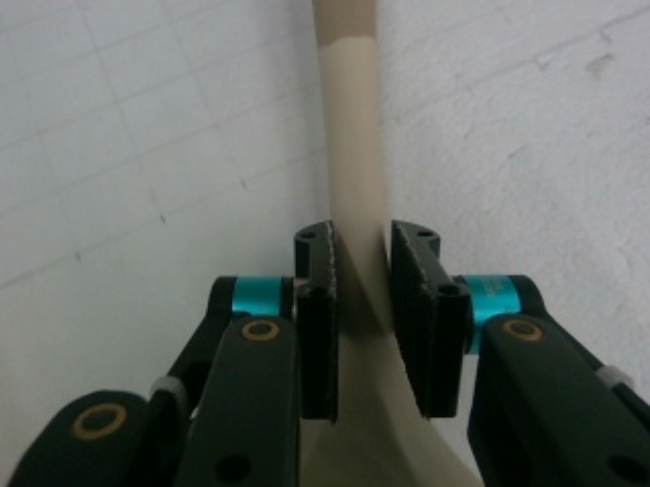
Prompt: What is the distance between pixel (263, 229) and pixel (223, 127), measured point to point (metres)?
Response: Around 0.03 metres, point to point.

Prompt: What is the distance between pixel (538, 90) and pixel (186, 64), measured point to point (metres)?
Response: Around 0.10 metres, point to point.

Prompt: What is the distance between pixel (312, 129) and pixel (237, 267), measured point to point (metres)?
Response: Around 0.04 metres, point to point.

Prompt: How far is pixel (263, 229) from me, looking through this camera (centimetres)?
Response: Roughly 12 centimetres from the viewpoint.

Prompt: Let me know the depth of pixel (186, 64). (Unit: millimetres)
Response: Around 131 millimetres.

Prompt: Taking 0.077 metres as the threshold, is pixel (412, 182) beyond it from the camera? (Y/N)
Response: Y.

